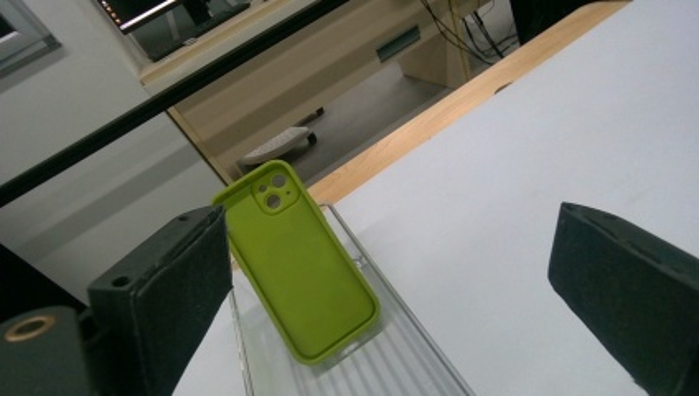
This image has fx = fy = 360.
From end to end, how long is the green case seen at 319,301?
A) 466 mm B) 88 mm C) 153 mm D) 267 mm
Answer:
C)
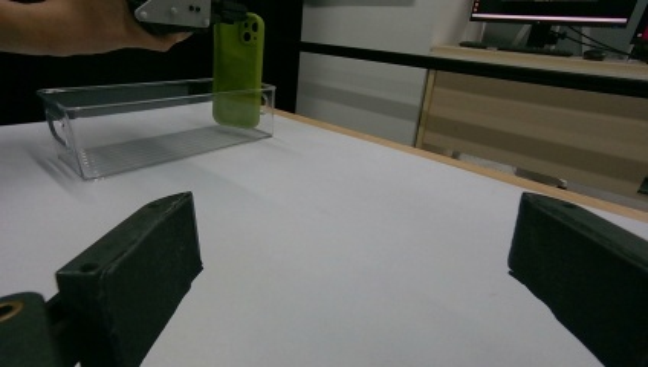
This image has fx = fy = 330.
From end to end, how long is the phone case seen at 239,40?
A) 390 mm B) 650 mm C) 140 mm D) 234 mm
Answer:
C)
